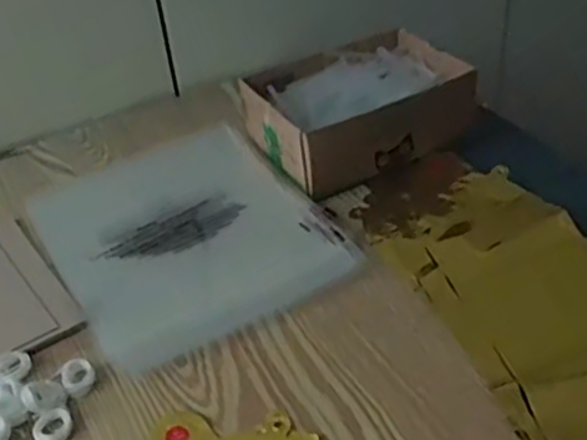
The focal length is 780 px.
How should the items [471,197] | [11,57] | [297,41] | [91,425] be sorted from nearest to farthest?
1. [91,425]
2. [471,197]
3. [11,57]
4. [297,41]

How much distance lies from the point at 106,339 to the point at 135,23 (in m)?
0.383

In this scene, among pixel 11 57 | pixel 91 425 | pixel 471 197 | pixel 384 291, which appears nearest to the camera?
pixel 91 425

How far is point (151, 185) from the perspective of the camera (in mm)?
708

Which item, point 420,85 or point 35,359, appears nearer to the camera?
point 35,359

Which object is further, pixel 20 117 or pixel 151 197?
pixel 20 117

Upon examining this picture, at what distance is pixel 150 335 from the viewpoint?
1.903ft

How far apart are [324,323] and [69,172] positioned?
328mm

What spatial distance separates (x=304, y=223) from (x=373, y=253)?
6.4cm

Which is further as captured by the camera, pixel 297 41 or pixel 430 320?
pixel 297 41

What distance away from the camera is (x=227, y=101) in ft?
2.879

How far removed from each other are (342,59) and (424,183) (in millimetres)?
160

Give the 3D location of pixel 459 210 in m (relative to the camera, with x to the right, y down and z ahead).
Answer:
(0.141, -0.008, 0.665)

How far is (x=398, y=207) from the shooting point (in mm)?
690

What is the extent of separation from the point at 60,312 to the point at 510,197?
38.0cm

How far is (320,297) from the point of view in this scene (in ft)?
1.958

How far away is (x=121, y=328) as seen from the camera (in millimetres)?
584

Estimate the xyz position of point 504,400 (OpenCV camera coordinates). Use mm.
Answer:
(139, 119, 506)

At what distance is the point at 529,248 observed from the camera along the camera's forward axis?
23.55 inches

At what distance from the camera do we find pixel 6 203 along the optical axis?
73.3 centimetres

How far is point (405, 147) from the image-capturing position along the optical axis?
70.9cm

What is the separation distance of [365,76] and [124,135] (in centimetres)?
26.0

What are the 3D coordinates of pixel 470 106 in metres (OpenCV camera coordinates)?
(0.162, -0.103, 0.721)
